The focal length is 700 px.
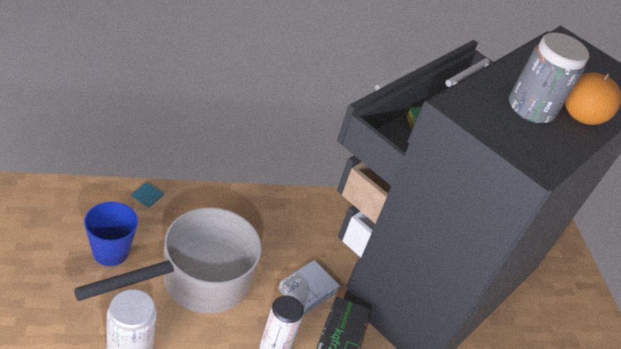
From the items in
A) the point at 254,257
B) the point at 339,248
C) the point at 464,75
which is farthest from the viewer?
the point at 339,248

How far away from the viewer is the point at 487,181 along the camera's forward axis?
0.968m

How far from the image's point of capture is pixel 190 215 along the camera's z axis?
1277 mm

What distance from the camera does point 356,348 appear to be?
1.170 metres

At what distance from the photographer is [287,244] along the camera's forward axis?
4.558 ft

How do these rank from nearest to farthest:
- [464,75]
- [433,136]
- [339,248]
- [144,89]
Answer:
[433,136]
[464,75]
[339,248]
[144,89]

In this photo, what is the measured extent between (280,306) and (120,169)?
60.05 inches

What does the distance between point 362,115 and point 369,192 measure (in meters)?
0.132

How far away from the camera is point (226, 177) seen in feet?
8.444

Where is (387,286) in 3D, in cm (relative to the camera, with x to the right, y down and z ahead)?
(13.5, 19.6, 121.7)

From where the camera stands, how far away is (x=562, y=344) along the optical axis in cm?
136.1

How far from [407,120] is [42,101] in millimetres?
1842

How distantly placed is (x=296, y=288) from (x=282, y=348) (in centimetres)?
14.6

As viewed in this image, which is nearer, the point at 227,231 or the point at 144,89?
the point at 227,231

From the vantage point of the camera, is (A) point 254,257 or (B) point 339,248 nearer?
(A) point 254,257

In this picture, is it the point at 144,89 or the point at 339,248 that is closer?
the point at 339,248

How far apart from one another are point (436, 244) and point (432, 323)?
16.5cm

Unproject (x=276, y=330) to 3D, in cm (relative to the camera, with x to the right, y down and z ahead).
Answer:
(-5.5, 25.4, 113.0)

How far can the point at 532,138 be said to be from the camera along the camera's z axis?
3.219 ft

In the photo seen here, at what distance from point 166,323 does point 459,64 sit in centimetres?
71.6

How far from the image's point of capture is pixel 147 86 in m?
2.837

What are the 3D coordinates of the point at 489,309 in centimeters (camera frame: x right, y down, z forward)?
(33.4, 25.1, 129.7)

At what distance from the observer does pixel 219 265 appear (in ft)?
4.311
